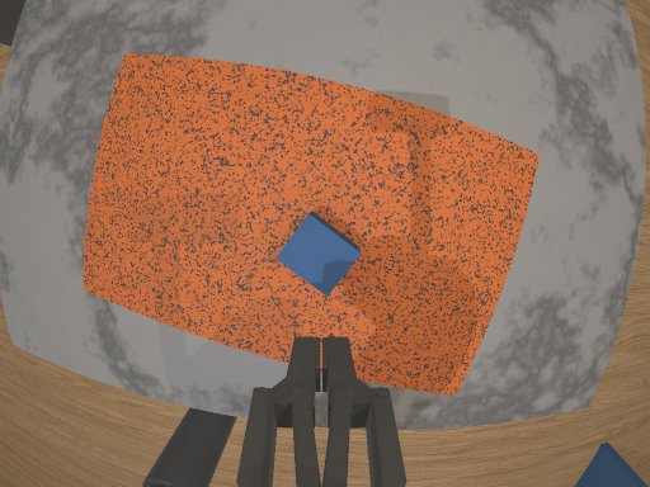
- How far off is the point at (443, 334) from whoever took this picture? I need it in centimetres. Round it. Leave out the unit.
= 28
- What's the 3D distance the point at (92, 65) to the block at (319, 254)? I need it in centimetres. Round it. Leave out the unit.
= 32
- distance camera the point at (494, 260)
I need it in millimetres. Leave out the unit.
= 268
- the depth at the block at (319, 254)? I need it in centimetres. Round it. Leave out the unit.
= 24
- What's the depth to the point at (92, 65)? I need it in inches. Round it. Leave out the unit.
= 10
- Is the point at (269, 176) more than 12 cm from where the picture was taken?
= yes
